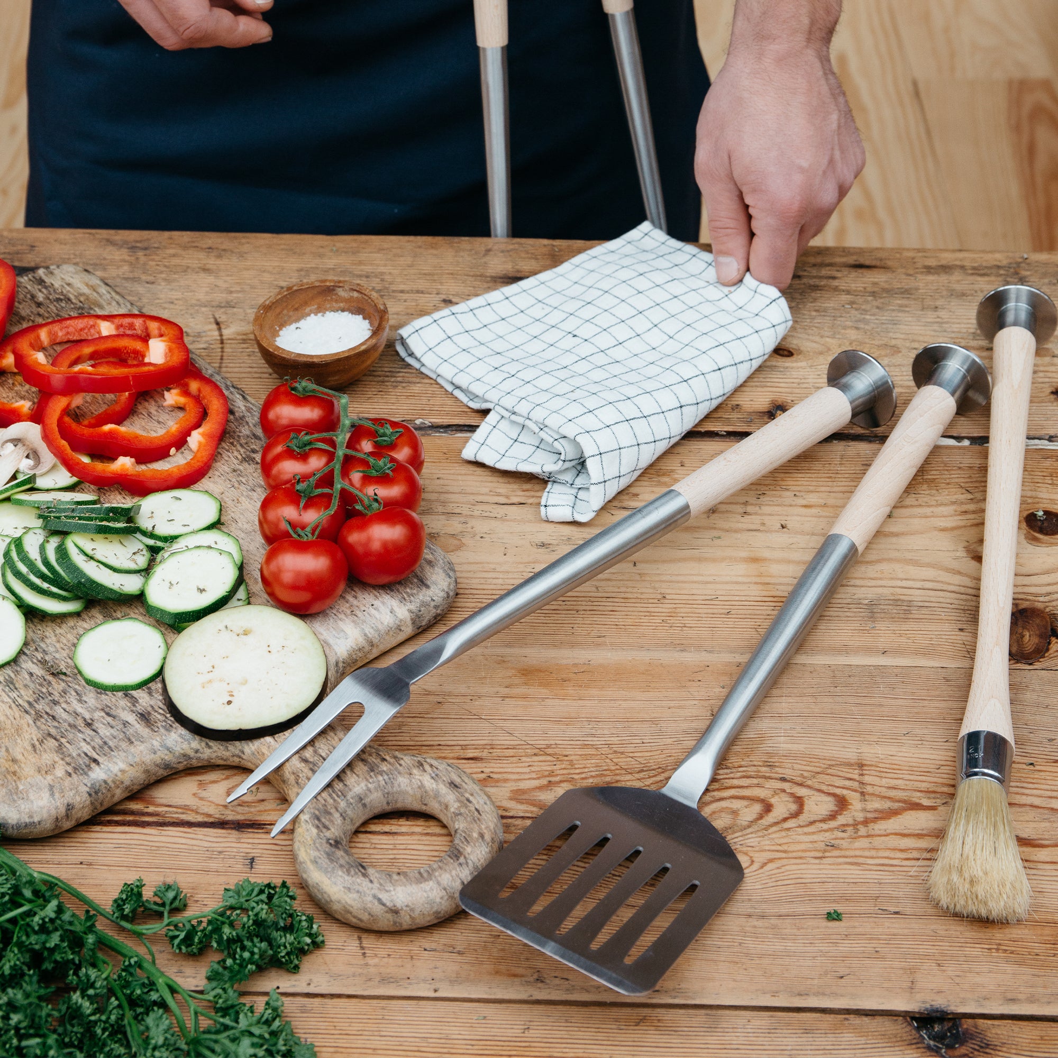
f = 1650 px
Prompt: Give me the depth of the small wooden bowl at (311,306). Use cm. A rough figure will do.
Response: 88 cm

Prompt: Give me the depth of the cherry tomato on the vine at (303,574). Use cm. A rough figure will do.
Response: 72 cm

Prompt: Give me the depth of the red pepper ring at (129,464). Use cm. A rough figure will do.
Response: 80 cm

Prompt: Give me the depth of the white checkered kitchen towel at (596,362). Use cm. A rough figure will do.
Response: 86 cm

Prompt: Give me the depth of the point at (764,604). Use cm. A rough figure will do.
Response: 76 cm

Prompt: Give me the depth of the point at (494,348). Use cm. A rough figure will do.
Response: 88 cm

